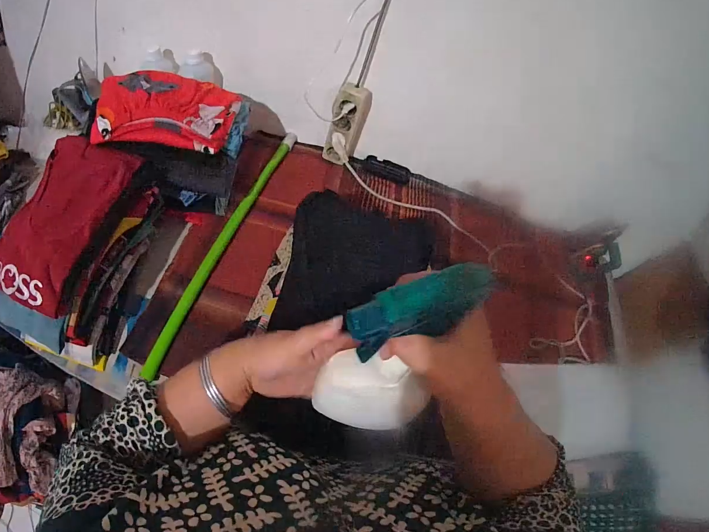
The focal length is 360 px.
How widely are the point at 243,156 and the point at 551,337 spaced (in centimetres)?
81.7

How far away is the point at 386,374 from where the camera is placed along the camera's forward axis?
0.264 m

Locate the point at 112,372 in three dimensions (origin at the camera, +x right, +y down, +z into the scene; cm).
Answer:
(-39.7, 17.8, 47.7)

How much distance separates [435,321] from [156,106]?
559 millimetres

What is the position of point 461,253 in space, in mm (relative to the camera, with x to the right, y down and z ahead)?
(234, -28, 768)

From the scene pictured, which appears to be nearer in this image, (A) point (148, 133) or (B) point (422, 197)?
(A) point (148, 133)

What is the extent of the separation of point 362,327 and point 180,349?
0.459m

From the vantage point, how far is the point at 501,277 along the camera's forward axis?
0.743 m

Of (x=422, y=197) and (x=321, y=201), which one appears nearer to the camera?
(x=321, y=201)

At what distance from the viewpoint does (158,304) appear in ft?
1.803

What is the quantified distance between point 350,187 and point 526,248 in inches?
17.35

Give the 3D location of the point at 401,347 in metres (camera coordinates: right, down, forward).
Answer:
(0.028, 0.047, 0.205)

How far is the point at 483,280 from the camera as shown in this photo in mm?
208

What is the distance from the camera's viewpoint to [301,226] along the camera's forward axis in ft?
1.821

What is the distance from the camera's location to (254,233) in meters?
0.675

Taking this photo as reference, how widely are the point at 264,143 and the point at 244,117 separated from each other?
8.25 inches

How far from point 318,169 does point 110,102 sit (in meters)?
0.483

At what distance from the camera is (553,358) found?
0.641 metres

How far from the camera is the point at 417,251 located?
1.947ft

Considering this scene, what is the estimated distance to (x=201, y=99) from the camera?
0.569 m
